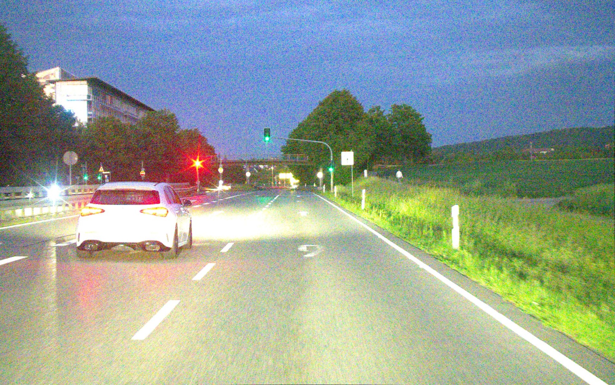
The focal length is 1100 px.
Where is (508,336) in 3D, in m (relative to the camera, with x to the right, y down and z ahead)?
(1.98, 1.43, 10.69)

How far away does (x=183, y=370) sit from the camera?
871 centimetres

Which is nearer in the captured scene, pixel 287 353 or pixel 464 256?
pixel 287 353

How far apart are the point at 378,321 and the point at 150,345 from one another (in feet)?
9.12

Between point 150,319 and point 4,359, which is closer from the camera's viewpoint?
point 4,359

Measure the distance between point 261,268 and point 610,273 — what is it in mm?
5810

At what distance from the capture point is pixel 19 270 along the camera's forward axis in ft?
57.9

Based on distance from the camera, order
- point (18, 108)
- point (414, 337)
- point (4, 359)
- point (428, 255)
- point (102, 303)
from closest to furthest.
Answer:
1. point (4, 359)
2. point (414, 337)
3. point (102, 303)
4. point (428, 255)
5. point (18, 108)

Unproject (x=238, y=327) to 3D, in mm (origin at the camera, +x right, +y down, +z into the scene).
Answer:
(-683, 1401, 11175)

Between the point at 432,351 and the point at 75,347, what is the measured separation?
10.5 ft

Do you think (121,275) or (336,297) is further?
(121,275)

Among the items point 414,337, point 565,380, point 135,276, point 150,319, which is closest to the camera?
point 565,380

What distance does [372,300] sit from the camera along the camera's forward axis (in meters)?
13.7

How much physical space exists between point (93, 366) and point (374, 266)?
1033 centimetres

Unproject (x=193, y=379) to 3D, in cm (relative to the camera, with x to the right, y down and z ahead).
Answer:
(-85, 144, 831)

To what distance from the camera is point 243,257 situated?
2102cm

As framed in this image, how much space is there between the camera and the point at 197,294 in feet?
47.0

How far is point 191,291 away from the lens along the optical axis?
14939 mm

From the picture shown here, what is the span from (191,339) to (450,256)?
12.2 metres

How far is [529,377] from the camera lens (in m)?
8.46

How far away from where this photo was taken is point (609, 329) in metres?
10.3

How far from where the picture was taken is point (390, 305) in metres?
13.2

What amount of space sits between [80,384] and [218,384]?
39.9 inches
